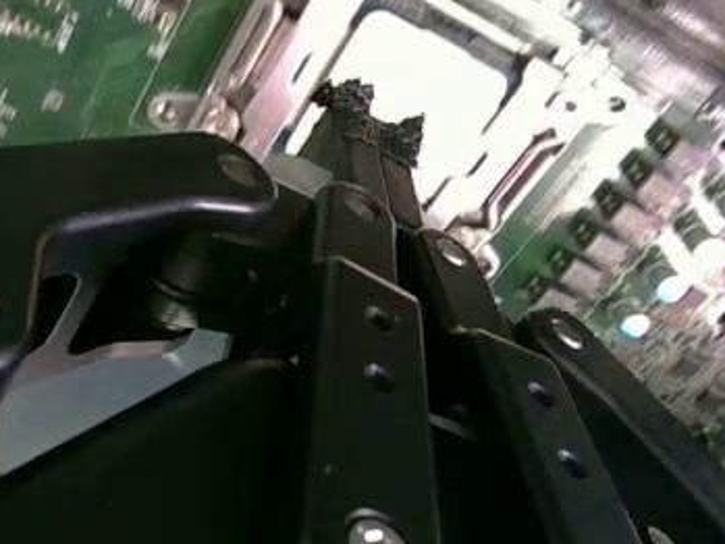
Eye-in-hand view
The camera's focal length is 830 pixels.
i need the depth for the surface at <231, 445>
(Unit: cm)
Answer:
Approximately 7.7 centimeters
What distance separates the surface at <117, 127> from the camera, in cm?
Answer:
Approximately 19.9 centimeters
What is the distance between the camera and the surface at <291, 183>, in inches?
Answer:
Approximately 5.1 inches
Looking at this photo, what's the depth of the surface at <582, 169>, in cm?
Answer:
Approximately 21.3 centimeters
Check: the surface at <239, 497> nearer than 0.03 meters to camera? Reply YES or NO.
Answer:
NO
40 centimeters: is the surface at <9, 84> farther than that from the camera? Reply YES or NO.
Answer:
NO
